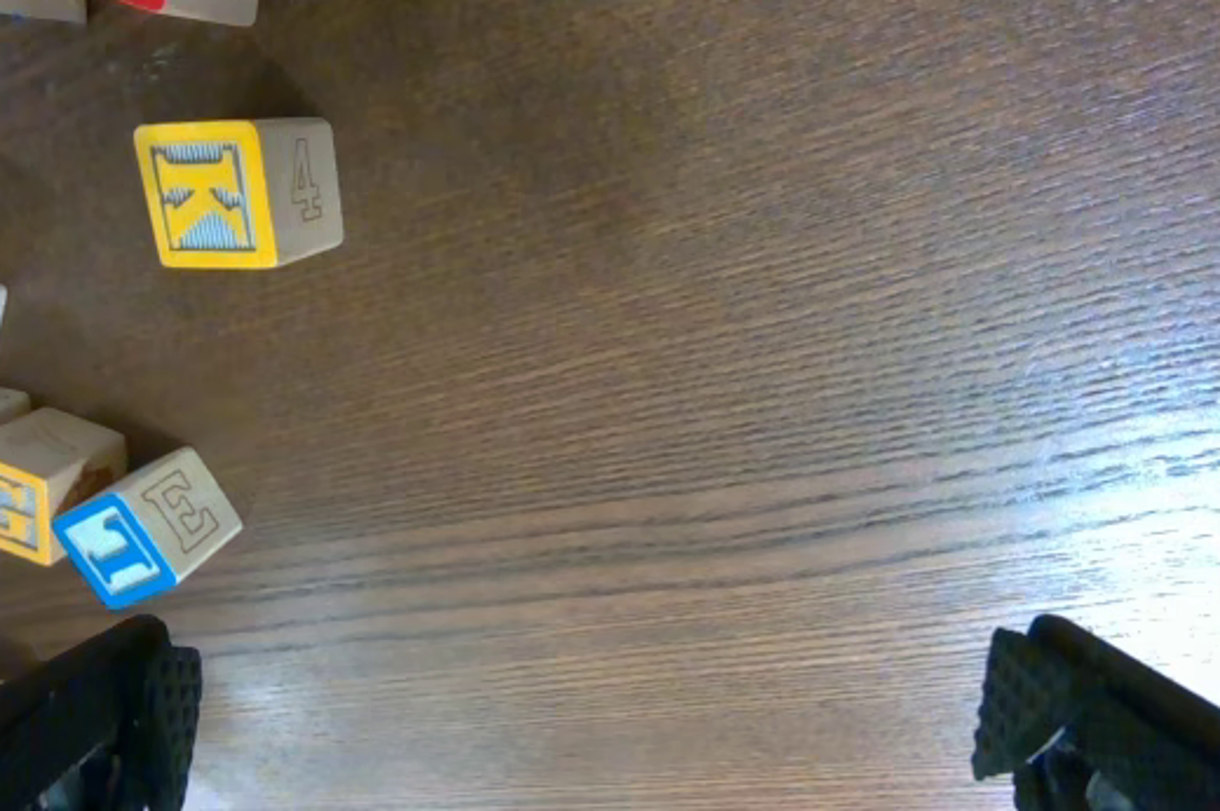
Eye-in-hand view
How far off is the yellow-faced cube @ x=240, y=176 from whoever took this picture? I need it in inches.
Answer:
I'd estimate 6.1 inches.
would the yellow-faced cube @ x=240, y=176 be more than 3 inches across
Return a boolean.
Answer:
False
